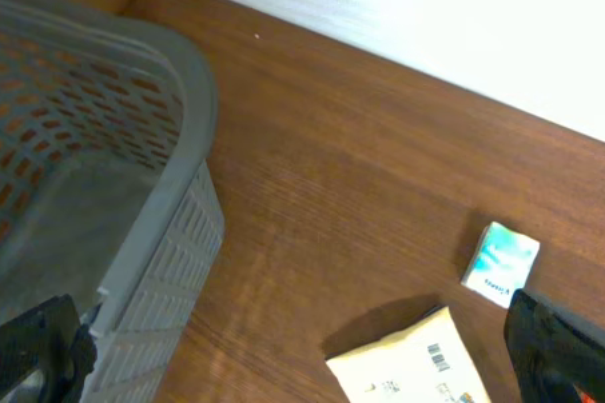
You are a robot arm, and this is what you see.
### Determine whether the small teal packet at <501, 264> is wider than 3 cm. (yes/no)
yes

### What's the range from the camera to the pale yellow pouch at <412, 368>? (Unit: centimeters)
approximately 42.1 cm

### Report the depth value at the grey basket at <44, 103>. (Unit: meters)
approximately 0.441 m

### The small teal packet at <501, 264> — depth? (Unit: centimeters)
approximately 45.3 cm

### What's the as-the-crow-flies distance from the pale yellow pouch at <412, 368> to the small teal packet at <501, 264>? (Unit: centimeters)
approximately 14.3 cm

